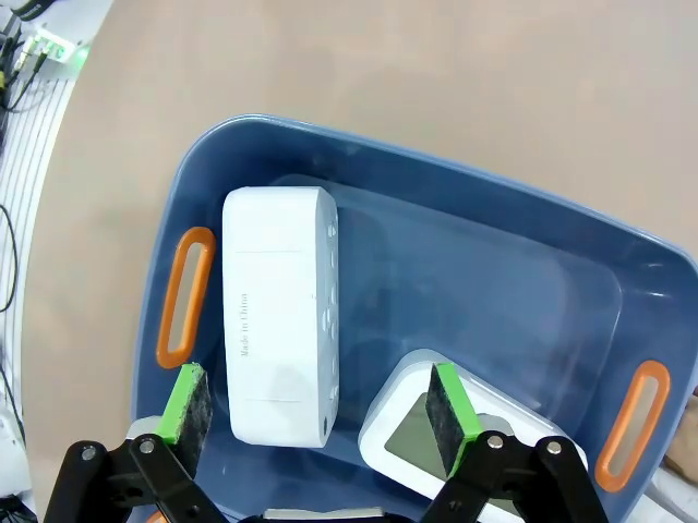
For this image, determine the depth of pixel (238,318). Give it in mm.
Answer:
~183mm
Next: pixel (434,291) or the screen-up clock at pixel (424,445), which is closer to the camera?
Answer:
the screen-up clock at pixel (424,445)
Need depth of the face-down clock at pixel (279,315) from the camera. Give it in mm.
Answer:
~180mm
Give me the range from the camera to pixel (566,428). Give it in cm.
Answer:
~23.2cm
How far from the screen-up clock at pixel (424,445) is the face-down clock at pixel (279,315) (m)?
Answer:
~0.106m
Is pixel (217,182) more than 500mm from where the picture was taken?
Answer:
no
